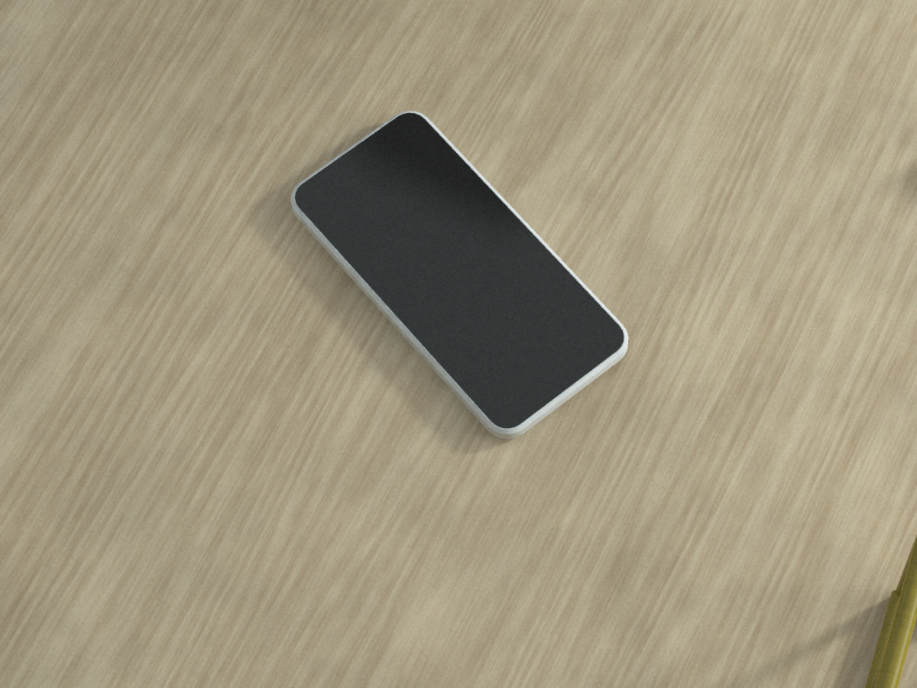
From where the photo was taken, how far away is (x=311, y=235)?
1.148 meters

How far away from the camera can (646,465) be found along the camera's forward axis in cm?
109.7

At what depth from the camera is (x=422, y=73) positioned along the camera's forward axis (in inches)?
46.61

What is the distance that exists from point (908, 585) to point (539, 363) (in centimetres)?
22.0

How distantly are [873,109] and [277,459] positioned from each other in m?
0.317

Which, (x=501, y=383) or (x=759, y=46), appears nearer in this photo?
(x=501, y=383)

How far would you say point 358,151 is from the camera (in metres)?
1.157

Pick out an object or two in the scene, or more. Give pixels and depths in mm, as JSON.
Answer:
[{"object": "phone", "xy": [459, 274], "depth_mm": 1129}]

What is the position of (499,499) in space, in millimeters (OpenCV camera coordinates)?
(17, 66, 1091)

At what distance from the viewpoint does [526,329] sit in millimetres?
1117

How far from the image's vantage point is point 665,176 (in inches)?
45.58

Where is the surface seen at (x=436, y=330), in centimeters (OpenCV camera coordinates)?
(-0.9, -0.6, 111.7)

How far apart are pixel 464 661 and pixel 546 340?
0.483 ft

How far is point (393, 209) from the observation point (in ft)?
3.753

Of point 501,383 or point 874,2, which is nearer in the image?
point 501,383

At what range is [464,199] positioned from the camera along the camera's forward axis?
45.09 inches
